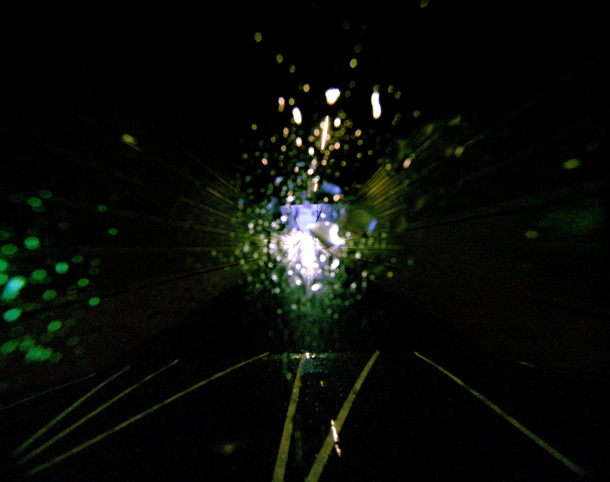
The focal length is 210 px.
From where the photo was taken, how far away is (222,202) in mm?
6302

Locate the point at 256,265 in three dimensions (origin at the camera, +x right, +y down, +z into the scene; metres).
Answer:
(-2.44, 1.08, 10.44)

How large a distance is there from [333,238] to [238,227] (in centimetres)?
1294

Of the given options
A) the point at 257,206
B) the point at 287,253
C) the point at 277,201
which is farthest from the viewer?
the point at 287,253

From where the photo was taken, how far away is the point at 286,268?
12566mm

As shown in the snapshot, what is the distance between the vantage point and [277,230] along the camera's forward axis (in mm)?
18135

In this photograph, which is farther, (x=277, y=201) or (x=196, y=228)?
(x=277, y=201)

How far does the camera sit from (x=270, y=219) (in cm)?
1493

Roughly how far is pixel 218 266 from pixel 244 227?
9.00 feet

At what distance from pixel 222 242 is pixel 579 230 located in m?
6.57

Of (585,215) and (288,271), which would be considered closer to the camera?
(585,215)

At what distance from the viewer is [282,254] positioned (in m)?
21.4

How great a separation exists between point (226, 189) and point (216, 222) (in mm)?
1236

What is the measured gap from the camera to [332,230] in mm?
20208

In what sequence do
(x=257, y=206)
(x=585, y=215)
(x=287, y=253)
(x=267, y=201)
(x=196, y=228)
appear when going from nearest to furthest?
1. (x=585, y=215)
2. (x=196, y=228)
3. (x=257, y=206)
4. (x=267, y=201)
5. (x=287, y=253)

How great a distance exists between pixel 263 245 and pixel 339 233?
607 centimetres

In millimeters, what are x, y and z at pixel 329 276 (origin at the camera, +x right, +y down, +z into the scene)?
(1022, 1452, 9340)

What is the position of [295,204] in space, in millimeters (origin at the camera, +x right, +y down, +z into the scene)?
(-911, -3355, 18494)

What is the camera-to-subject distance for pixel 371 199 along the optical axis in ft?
25.0

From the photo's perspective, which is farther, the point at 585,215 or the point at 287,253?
the point at 287,253

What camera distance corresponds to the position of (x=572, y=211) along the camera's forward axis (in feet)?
6.08

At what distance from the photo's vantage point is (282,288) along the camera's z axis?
7.50 meters

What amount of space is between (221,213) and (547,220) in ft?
21.1
